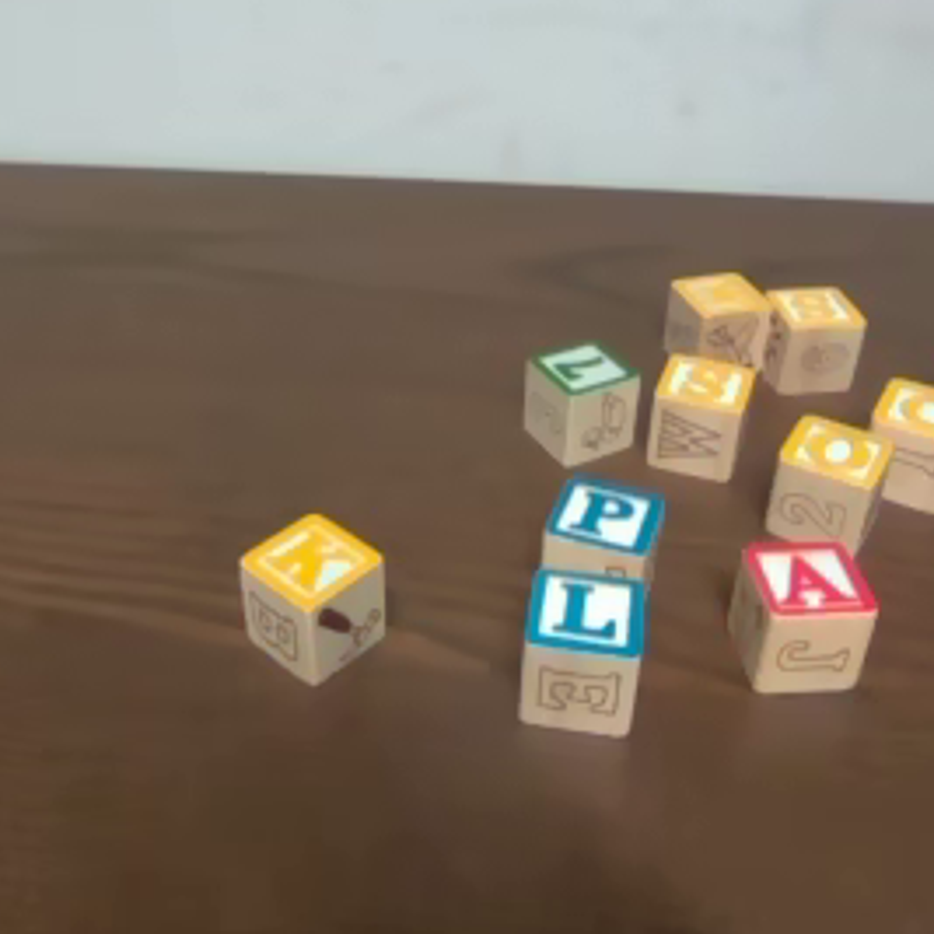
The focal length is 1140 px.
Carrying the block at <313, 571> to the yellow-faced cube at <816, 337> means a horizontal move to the right in the frame.
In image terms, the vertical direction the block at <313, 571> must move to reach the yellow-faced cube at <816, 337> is up.
